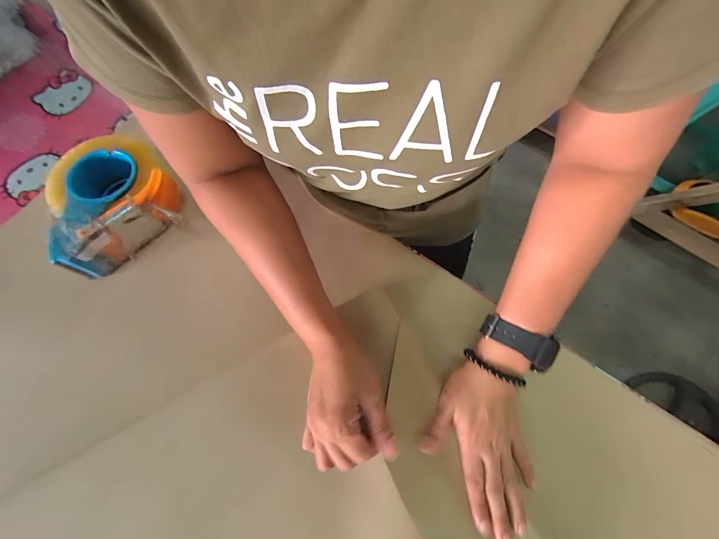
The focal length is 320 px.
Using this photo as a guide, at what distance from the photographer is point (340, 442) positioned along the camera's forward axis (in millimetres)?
268

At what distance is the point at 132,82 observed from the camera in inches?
8.43

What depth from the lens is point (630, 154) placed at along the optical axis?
242mm

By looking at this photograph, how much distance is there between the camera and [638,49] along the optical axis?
170mm

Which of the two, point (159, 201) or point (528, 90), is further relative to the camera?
point (159, 201)

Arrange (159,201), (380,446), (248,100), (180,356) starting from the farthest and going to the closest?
(180,356) > (159,201) > (380,446) > (248,100)

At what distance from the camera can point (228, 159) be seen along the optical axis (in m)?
0.316

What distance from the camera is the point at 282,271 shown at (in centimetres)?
30.7

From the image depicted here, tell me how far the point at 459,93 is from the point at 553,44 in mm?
47

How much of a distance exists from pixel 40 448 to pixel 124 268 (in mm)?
212

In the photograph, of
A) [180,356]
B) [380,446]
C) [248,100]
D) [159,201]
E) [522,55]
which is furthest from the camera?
[180,356]

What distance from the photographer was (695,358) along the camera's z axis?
119.6cm

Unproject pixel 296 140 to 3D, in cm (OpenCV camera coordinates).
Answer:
(-4.5, -9.3, 23.0)

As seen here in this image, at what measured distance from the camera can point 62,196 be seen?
0.370 meters

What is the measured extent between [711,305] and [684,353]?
231 millimetres

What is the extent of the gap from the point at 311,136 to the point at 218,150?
0.132 m

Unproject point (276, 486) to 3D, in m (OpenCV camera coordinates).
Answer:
(-0.085, 0.224, 0.331)

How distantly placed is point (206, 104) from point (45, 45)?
0.518 metres

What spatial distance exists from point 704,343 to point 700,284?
246 mm

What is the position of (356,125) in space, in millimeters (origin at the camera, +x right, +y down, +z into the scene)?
(-2, -96, 215)

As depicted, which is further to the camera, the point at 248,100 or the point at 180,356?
the point at 180,356

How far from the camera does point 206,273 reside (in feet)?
1.565
